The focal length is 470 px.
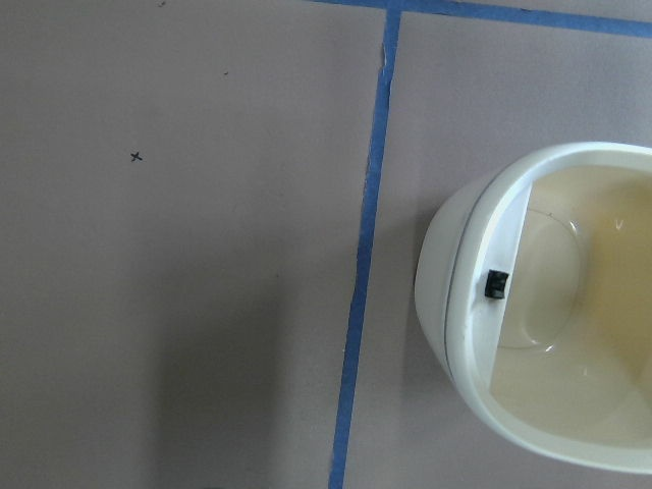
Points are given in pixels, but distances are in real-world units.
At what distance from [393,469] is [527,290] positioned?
157 millimetres

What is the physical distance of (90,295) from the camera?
1.106 feet

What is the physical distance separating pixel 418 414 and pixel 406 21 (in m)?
0.274

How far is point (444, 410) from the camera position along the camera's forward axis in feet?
1.093

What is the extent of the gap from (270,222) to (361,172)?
73 millimetres

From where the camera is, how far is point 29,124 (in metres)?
0.334

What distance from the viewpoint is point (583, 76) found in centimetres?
32.2

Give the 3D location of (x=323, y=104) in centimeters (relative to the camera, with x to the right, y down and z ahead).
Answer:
(-0.3, -9.6, 32.8)

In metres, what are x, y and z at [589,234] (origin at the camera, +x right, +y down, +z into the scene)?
(0.177, -0.005, 0.317)

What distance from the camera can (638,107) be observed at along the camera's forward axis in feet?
1.056

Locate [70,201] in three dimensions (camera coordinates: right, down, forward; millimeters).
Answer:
(-183, -30, 335)

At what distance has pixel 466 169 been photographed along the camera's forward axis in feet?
1.071

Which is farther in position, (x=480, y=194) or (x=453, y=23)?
(x=453, y=23)

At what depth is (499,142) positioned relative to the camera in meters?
0.325

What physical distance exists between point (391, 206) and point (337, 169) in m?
0.046

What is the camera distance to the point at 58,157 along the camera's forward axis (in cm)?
33.4

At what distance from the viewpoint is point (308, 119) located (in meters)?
0.328

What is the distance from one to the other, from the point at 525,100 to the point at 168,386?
0.321 m

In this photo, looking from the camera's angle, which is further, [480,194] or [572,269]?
[572,269]

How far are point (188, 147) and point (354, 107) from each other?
4.68 inches

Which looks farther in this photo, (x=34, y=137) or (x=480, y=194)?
(x=34, y=137)
